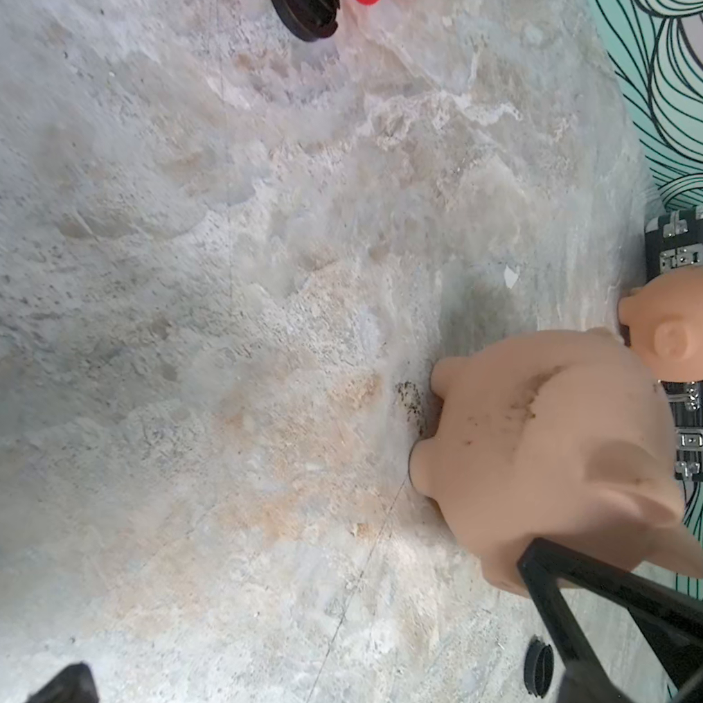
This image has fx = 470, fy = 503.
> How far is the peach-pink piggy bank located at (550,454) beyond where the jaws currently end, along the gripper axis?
10.1 cm
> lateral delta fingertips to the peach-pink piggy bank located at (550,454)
right by 9.2 cm
